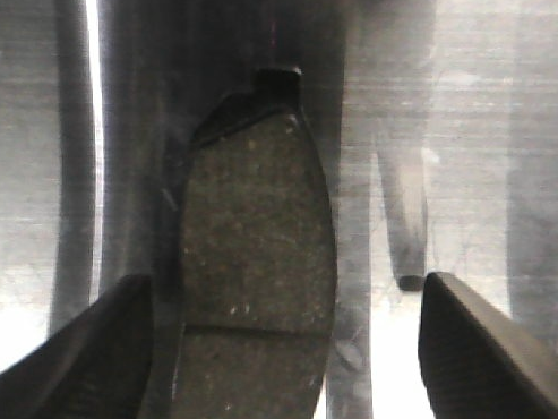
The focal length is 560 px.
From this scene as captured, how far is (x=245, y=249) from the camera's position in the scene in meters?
0.123

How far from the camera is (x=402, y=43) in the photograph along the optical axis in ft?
0.405

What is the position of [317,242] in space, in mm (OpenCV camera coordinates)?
(8, 7, 123)

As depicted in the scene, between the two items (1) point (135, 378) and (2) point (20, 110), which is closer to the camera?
(1) point (135, 378)

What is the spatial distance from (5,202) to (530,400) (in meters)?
0.122

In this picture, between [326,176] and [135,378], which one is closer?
[135,378]

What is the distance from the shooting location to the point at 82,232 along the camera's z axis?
0.140 metres

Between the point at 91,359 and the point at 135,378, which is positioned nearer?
the point at 91,359

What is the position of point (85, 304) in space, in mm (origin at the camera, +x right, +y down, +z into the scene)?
(-49, 24, 146)

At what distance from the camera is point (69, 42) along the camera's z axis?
0.126 m

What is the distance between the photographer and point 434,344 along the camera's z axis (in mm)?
111

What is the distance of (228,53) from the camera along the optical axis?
4.89 inches

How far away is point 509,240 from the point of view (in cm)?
13.6

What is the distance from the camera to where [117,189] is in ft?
0.450

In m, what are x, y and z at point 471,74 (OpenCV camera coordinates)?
(0.044, -0.031, 0.125)

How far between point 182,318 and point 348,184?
50mm

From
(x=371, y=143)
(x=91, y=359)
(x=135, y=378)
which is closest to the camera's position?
(x=91, y=359)

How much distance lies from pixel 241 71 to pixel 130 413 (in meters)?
0.074

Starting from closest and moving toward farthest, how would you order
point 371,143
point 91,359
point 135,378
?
point 91,359, point 135,378, point 371,143

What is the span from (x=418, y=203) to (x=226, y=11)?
6.3cm

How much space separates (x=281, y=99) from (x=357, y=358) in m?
0.072

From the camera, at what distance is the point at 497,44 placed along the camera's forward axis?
123 mm
